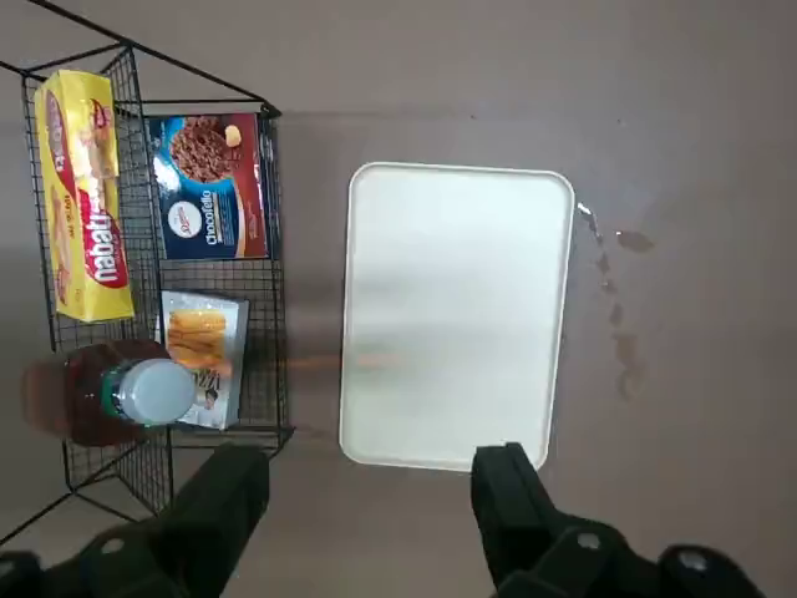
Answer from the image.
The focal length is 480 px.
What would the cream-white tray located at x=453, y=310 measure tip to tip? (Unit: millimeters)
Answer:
385 mm.
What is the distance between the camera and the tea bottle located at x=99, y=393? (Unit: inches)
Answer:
12.3 in.
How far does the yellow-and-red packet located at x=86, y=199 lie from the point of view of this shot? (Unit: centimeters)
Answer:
37.7 cm.
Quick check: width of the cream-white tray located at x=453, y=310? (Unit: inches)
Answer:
10.8 in.
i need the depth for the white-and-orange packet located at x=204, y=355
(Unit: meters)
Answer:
0.570 m.
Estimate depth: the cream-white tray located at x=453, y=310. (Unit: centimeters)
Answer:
60.0 cm.
